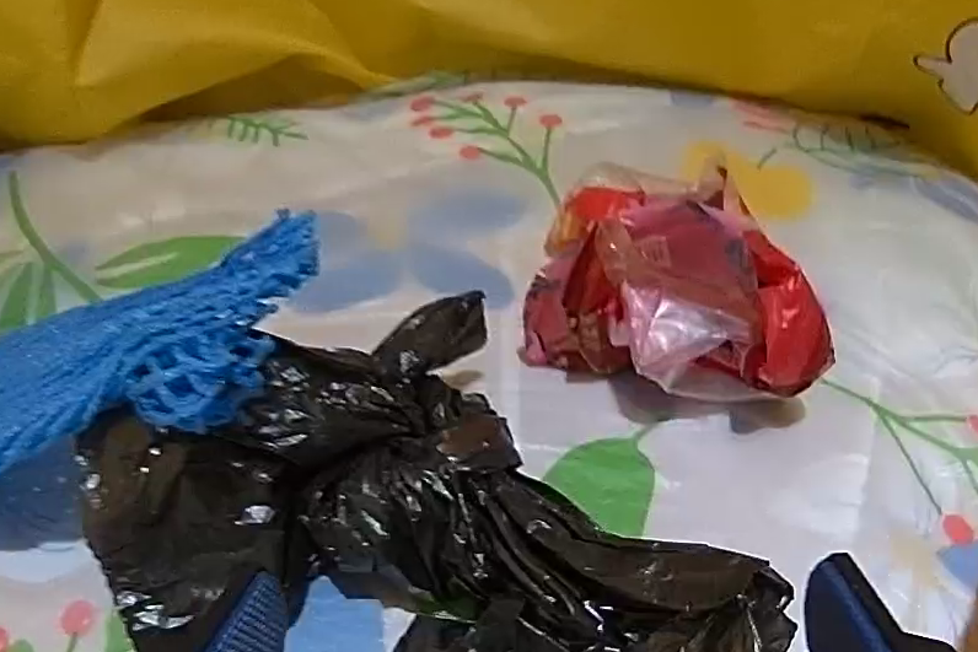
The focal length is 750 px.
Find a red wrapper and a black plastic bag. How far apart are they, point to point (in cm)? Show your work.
Red wrapper: at (666, 283), depth ≈ 20.6 cm
Black plastic bag: at (359, 472), depth ≈ 15.7 cm
Offset across the image ≈ 8.7 cm
Depth offset = 20.6 − 15.7 = 4.9 cm
Distance = √(offset across the image² + depth offset²) = √(8.7² + 4.9²) = 10.0 cm
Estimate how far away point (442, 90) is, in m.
0.358
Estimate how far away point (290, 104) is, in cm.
34.3
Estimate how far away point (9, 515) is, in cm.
17.0
